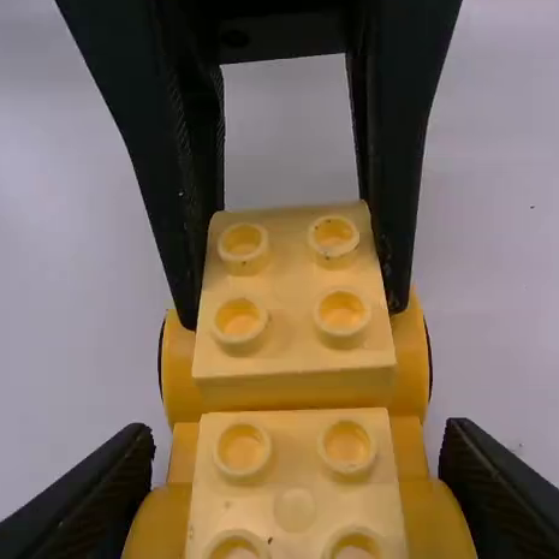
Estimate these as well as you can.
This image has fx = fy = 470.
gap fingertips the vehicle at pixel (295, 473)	1.1 inches
